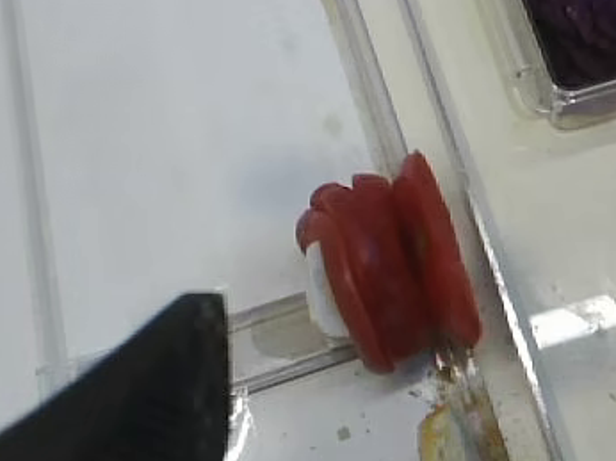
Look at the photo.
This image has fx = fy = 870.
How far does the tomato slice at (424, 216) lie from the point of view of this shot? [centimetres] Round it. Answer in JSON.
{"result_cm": 34}
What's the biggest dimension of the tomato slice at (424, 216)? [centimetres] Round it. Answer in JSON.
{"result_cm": 8}
